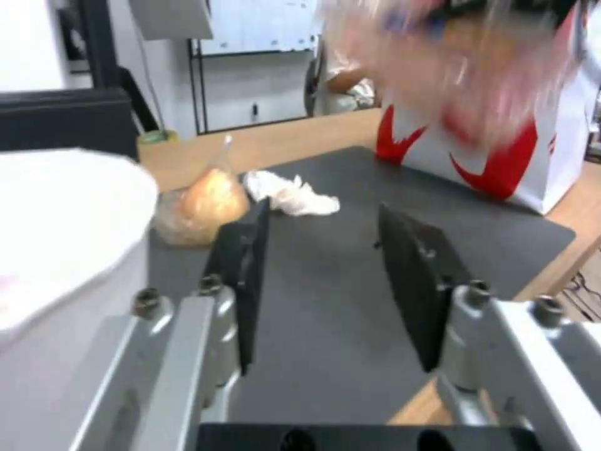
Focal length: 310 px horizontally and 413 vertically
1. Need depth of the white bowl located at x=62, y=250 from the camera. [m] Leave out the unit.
0.26
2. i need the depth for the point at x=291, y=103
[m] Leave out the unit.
3.38
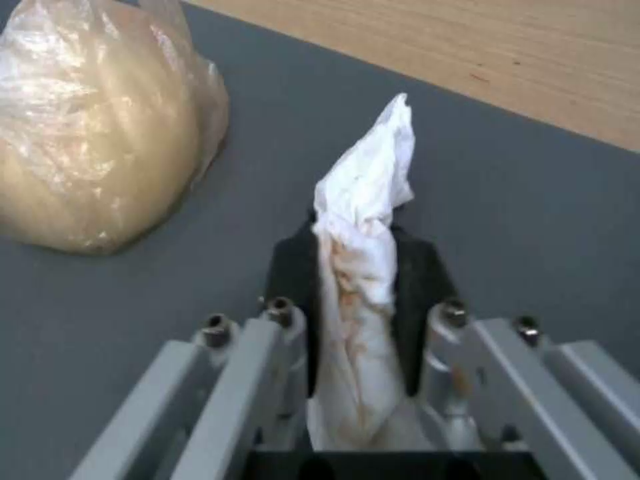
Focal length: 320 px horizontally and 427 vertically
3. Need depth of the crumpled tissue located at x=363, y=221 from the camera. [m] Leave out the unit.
0.11
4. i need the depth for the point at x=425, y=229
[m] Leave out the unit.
0.13
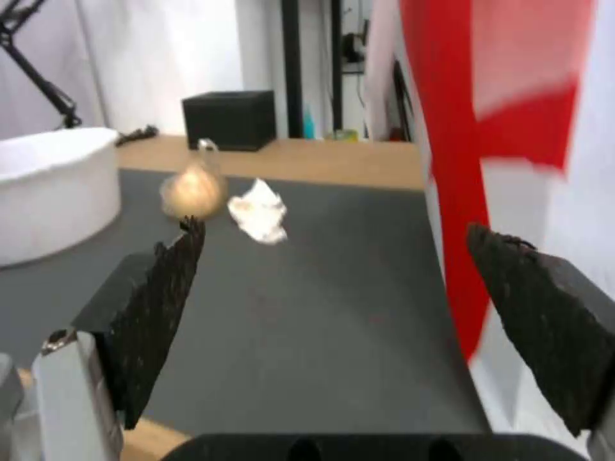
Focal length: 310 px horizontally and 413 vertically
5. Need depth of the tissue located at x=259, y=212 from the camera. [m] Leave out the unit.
0.44
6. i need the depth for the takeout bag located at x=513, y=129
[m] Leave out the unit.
0.15
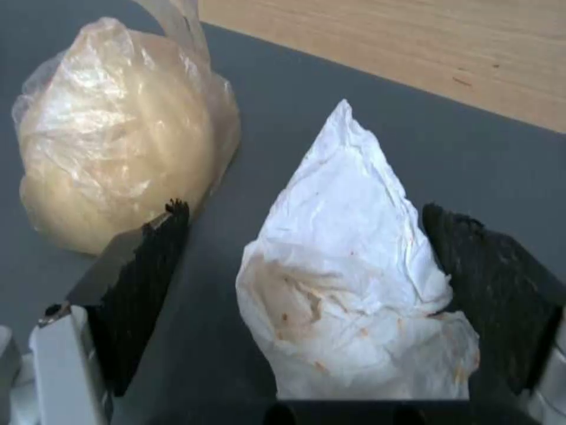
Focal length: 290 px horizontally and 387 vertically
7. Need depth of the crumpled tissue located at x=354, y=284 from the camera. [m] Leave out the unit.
0.09
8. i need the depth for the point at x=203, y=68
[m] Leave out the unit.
0.13
